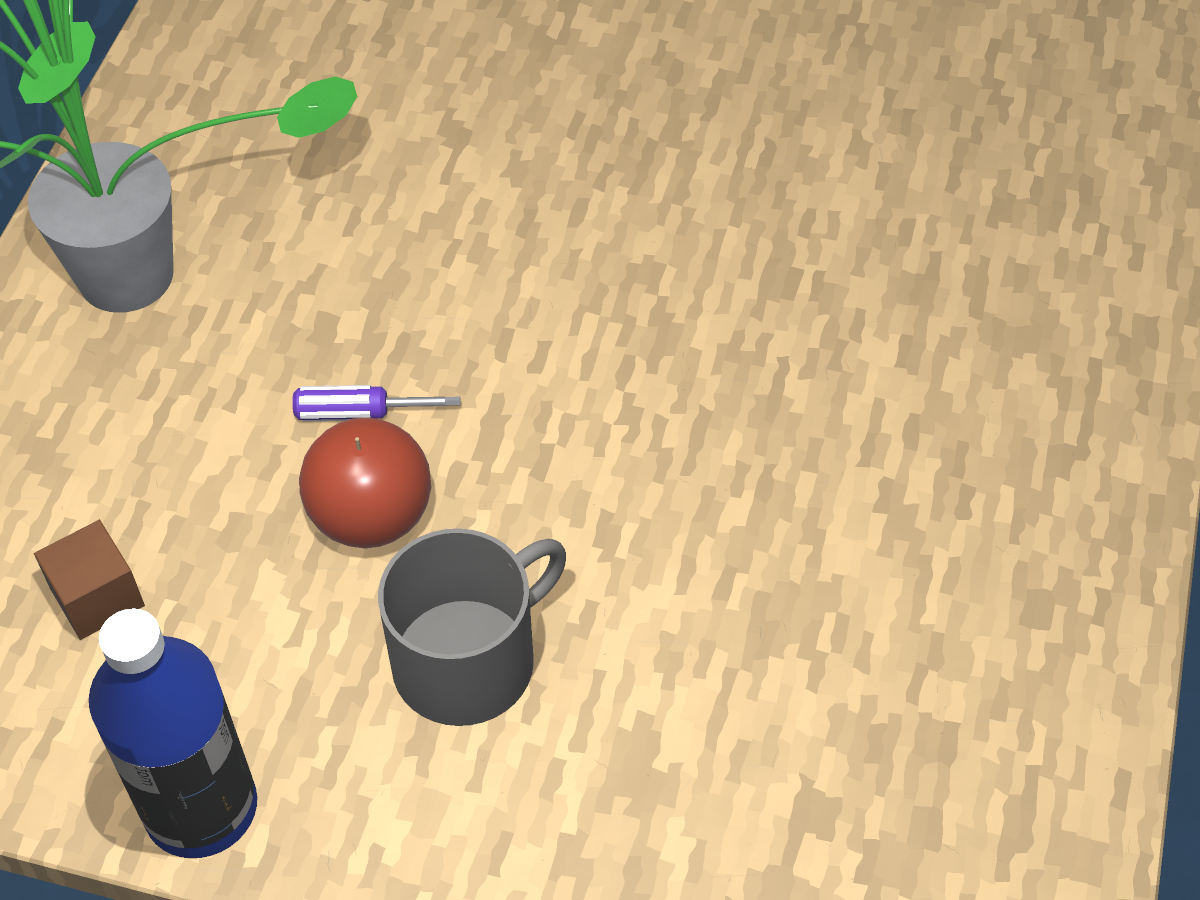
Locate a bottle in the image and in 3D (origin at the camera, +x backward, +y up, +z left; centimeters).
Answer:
(171, 737), at (-99.3, -14.8, 22.0)

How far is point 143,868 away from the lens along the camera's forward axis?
1.10 m

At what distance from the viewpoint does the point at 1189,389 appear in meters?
1.30

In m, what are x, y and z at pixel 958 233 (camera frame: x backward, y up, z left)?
(-1.375, 0.154, -0.255)

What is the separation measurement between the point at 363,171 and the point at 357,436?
300mm

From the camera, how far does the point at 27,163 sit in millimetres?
2279

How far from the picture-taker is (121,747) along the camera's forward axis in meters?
1.00

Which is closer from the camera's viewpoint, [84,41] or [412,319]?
[84,41]

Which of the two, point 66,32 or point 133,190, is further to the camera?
point 133,190

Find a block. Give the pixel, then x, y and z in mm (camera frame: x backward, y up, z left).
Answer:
[89,578], at (-1164, -77, 307)

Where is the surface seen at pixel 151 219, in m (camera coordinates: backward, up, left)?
(-1.273, 0.152, 0.295)

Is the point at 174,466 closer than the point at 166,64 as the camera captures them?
Yes

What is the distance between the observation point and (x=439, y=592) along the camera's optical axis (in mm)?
1186

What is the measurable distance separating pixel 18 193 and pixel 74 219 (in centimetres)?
104.4

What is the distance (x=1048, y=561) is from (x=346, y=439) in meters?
0.45

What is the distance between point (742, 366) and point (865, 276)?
119 mm

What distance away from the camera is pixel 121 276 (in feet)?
4.25

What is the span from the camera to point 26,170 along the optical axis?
7.455ft

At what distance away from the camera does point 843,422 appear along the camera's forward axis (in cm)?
128.2
